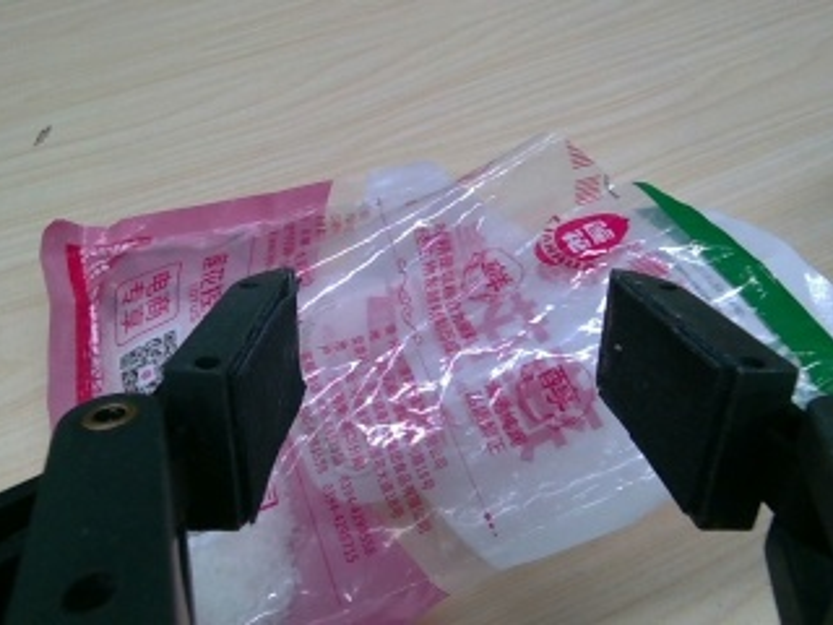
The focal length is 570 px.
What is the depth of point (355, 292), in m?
0.17
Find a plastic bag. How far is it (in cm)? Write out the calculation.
Position in the image: (462, 464)
Endpoints: (459, 181), (525, 561)
Size in pixels = sqrt((525 - 459)^2 + (561 - 181)^2) = 386 px
Physical size ≈ 10.5 cm
Depth = focal length * physical size / size in pixels = 570 * 10.5 / 386 = 15.5 cm
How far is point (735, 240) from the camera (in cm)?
16.2
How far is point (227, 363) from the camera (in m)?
0.07
